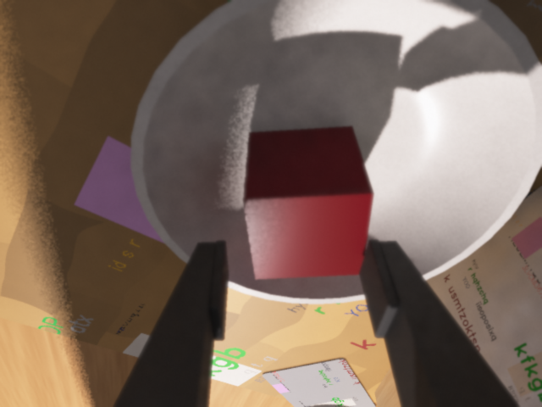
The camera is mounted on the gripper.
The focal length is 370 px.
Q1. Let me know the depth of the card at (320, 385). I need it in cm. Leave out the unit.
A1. 24.3

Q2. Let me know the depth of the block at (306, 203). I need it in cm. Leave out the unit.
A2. 8.8

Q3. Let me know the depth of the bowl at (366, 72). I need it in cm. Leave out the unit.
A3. 10.0

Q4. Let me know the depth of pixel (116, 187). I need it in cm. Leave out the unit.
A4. 13.2

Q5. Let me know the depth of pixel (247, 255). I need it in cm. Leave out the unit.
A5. 13.3

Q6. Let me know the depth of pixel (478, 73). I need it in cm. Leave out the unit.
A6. 8.8

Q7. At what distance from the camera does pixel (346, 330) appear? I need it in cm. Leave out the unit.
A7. 19.7

